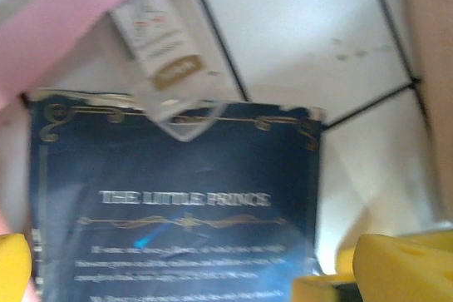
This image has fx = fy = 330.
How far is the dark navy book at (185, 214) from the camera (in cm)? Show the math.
Actual size ≈ 14.1 cm
Opposite edges: (31, 209), (315, 219)
Apparent size = √((315 - 31)² + (219 - 209)²) = 284 px
Depth = focal length · actual size / apparent size = 330 · 14.1 / 284 = 16.4 cm
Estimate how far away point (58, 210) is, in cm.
14.8
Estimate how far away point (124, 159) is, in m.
0.153
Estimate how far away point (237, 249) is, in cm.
16.3
